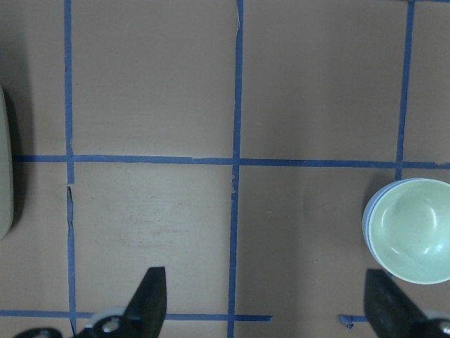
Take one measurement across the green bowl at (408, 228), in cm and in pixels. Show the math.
Real size ≈ 13.4 cm
Edge pixels: (408, 180), (408, 281)
Size in pixels = 281 − 180 = 101 px
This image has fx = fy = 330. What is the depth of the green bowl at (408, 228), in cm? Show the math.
Distance from the camera = focal length × real size / size in pixels = 330 × 13.4 / 101 = 43.8 cm
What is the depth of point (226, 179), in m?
0.481
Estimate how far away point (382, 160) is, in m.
0.482
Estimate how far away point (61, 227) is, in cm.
48.7
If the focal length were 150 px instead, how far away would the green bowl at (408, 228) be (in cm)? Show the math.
Distance from the camera = focal length × real size / size in pixels = 150 × 13.4 / 101 = 19.9 cm
